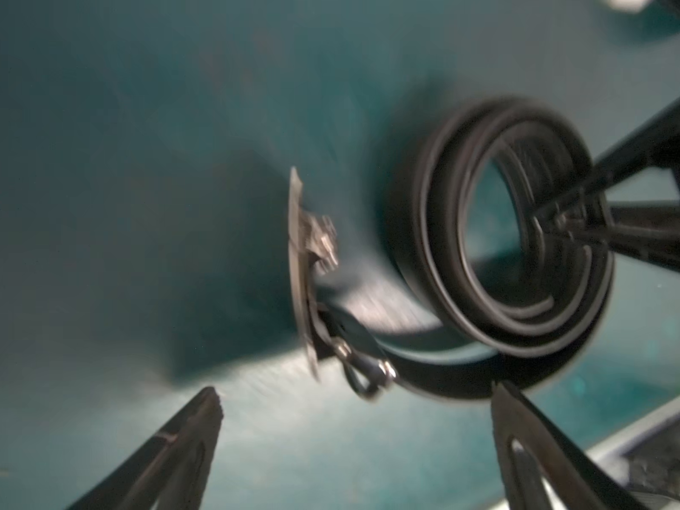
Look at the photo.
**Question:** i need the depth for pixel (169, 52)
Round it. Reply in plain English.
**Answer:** Roughly 11 centimeters from the viewpoint.

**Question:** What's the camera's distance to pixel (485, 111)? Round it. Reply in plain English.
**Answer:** About 12 centimeters.

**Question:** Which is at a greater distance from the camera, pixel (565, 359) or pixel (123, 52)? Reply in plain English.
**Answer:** Pixel (565, 359).

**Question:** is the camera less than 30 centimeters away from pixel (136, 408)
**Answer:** yes

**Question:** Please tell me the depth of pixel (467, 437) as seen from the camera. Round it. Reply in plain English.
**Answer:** I'd estimate 18 centimeters.

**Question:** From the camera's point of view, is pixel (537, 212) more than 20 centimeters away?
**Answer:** no

